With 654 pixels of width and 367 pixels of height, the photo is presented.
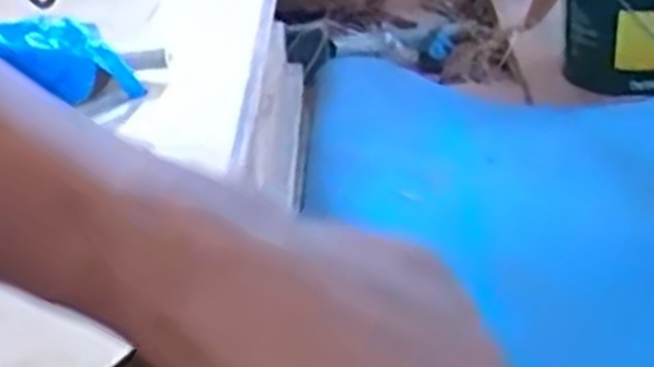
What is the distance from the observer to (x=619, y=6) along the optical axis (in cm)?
175.0

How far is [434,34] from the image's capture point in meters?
2.253

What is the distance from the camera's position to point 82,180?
231 mm

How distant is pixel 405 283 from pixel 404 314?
0.014 m

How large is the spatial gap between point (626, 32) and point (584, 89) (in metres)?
0.176

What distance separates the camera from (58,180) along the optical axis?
230 mm

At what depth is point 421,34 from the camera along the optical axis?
229.9 cm

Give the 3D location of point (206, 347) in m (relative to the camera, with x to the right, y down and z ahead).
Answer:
(-0.027, 0.038, 0.222)

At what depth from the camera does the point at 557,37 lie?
2.051 metres

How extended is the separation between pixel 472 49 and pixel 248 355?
2.050 metres

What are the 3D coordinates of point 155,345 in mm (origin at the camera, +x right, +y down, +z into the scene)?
(-40, 38, 228)

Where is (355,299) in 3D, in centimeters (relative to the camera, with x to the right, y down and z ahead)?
(0.7, 2.9, 23.9)

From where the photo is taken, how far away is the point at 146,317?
0.223 m

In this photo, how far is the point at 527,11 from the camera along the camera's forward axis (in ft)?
7.843

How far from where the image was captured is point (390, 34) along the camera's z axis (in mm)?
2280
